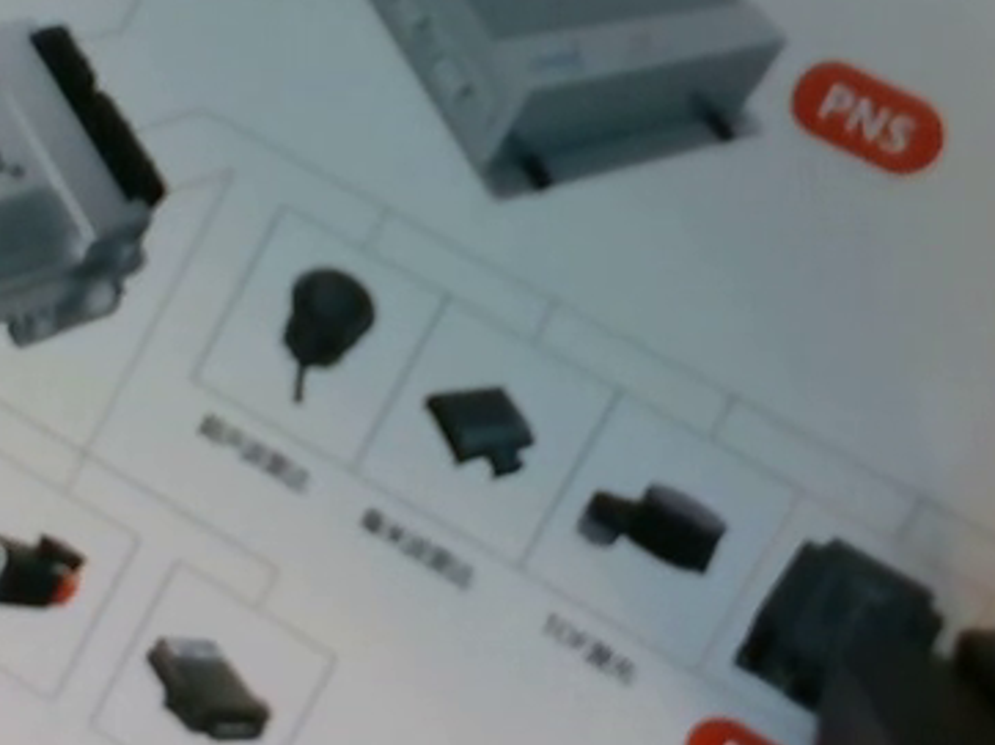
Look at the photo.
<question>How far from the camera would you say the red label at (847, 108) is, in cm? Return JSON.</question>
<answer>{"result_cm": 12.6}</answer>
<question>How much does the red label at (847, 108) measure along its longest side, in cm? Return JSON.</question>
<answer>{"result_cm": 1.1}</answer>
